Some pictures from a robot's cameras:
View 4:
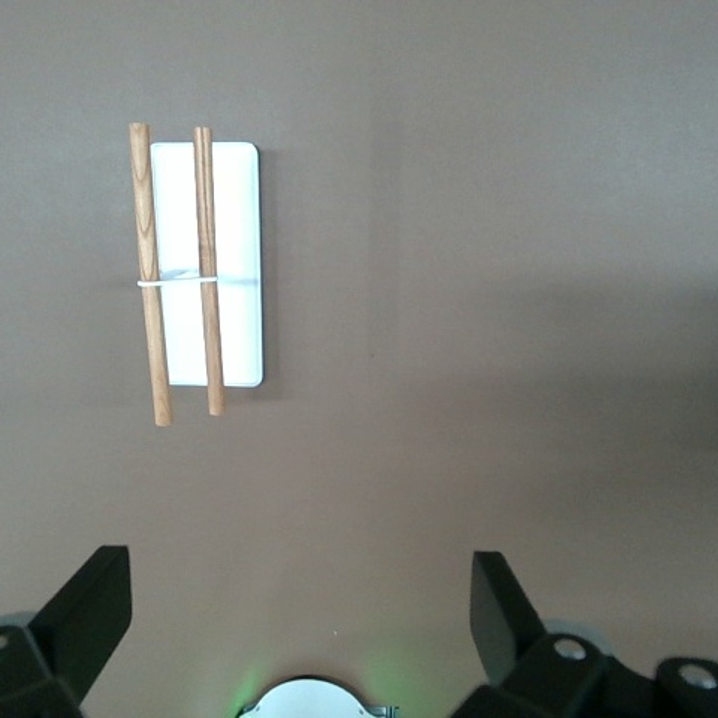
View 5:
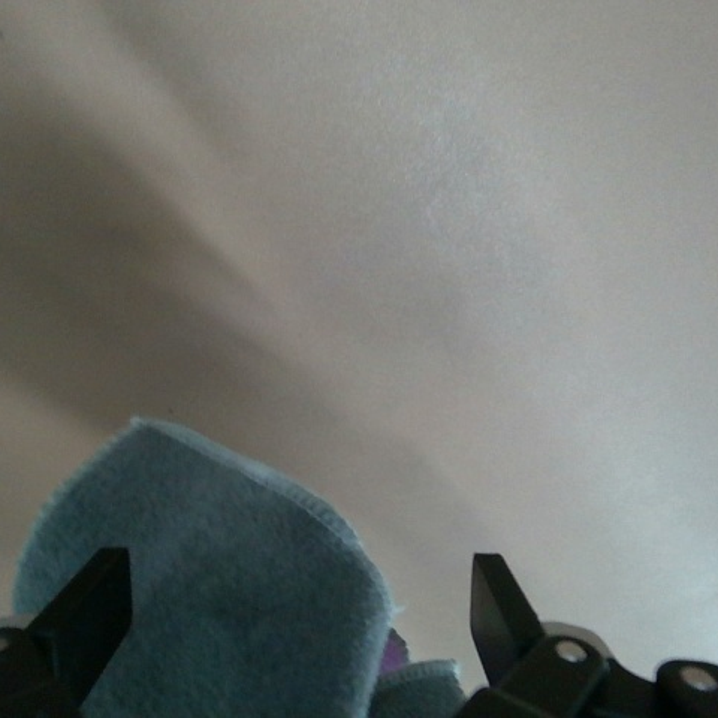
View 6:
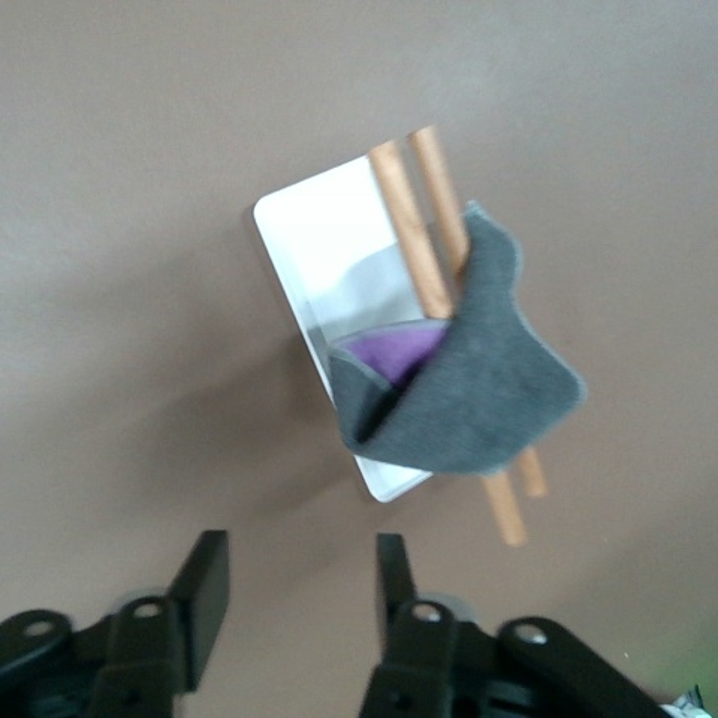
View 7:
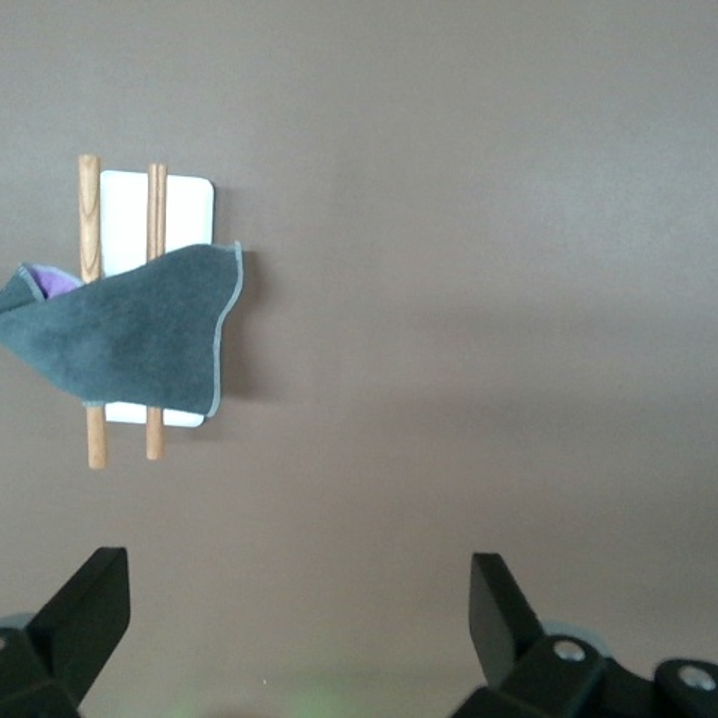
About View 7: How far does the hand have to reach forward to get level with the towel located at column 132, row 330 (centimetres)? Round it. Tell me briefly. 29 centimeters in the pointing direction.
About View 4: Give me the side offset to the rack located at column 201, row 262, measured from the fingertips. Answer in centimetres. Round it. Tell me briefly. Just about 10 centimeters left.
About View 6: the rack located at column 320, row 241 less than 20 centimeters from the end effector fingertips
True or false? false
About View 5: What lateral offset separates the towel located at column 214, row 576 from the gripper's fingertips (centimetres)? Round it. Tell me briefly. I'd say 3 centimeters left.
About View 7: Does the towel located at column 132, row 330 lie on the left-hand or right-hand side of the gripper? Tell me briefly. Confirmed: left.
